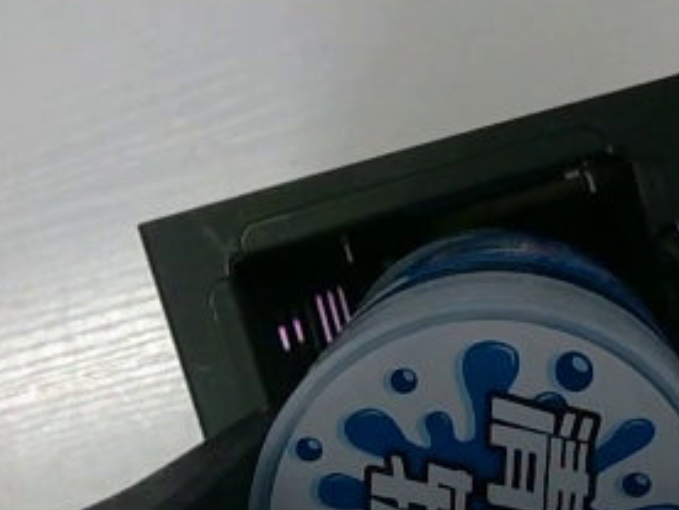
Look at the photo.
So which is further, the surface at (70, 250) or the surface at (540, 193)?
surface at (70, 250)
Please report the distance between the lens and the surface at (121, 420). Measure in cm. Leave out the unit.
32.7
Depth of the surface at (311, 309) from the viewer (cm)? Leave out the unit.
19.3
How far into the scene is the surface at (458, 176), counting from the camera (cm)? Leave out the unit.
17.4
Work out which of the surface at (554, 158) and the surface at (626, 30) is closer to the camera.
surface at (554, 158)
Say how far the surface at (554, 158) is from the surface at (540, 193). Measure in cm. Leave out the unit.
0.9
